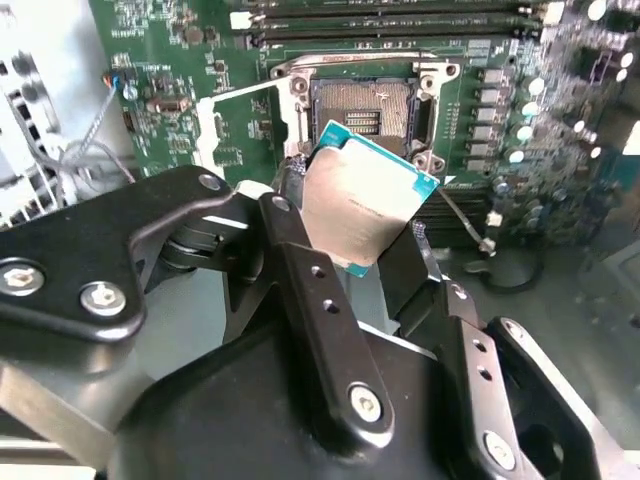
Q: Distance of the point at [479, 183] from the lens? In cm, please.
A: Roughly 25.2 centimetres.
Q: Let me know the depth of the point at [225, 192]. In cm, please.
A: Roughly 10.6 centimetres.
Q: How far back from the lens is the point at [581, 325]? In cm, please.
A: Roughly 22.0 centimetres.
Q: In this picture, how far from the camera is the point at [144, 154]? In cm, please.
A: Roughly 25.1 centimetres.
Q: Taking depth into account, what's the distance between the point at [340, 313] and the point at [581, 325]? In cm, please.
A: Roughly 20.4 centimetres.
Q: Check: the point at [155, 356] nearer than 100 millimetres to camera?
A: No.
